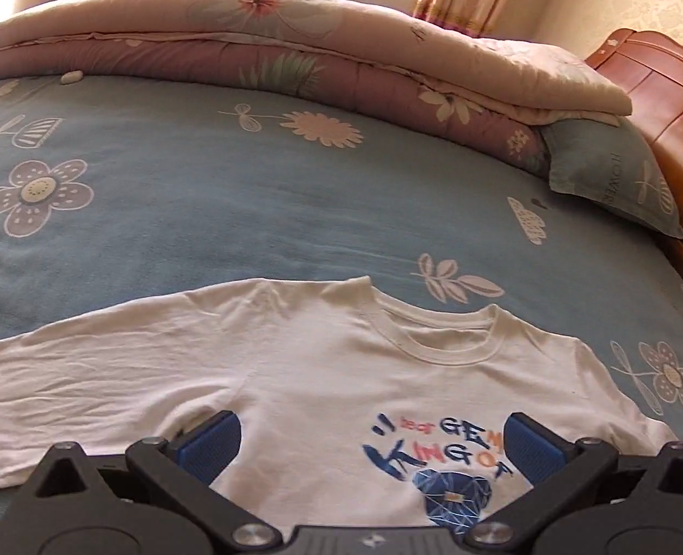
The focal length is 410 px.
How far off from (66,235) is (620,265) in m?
0.897

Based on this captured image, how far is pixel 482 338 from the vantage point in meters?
0.414

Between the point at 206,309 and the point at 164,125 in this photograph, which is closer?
the point at 206,309

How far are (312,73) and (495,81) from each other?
1.291 feet

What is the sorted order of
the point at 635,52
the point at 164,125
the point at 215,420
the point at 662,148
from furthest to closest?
the point at 635,52 → the point at 662,148 → the point at 164,125 → the point at 215,420

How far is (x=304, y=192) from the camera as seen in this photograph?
531mm

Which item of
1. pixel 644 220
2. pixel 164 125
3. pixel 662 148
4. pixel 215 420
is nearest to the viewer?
pixel 215 420

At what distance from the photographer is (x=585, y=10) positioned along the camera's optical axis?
57.64 inches

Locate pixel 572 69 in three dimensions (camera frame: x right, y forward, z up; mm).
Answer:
(561, 801, 544)

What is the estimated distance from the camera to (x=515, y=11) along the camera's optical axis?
6.103 feet

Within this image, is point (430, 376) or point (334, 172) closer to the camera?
point (430, 376)

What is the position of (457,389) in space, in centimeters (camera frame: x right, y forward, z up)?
(10.7, 35.7, -10.3)

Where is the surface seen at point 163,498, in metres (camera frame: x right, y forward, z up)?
(-0.038, 0.069, -0.045)

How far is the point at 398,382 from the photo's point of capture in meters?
0.350

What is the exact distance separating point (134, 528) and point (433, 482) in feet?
0.892

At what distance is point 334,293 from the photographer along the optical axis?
1.327 ft

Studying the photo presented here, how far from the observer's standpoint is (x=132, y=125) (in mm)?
564

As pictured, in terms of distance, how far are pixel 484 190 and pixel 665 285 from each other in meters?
0.483

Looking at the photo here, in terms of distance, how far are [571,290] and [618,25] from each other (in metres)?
1.627

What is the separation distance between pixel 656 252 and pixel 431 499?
0.925 m

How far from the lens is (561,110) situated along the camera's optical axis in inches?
31.99

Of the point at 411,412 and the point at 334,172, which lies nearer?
the point at 411,412

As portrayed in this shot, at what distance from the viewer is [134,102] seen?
0.633 metres
